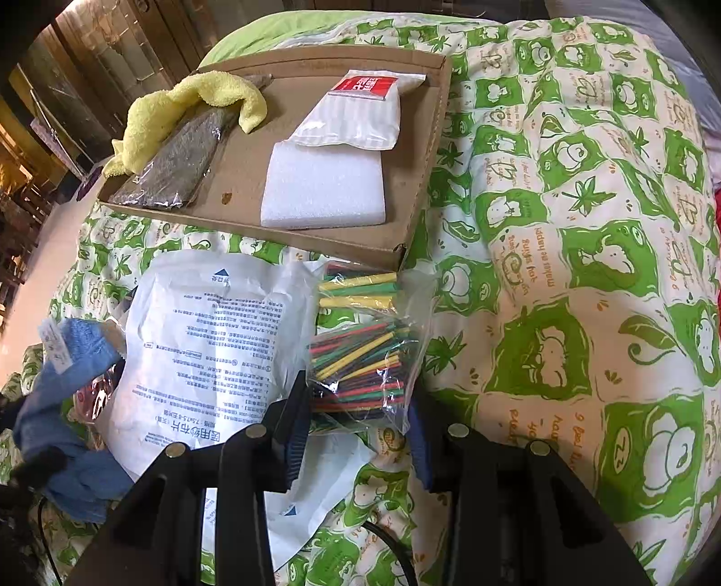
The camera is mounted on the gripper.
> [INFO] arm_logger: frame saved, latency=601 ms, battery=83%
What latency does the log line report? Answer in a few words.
601 ms
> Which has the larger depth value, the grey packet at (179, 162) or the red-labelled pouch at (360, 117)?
The grey packet
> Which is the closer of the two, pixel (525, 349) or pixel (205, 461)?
Pixel (205, 461)
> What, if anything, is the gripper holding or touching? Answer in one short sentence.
It isn't clearly holding anything, though its dark jaws are close to a clear bag of coloured sticks.
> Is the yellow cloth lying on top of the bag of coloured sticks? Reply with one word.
No
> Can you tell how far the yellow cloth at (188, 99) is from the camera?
17.0 centimeters
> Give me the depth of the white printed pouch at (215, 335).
12.0 centimeters
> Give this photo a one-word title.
Packages
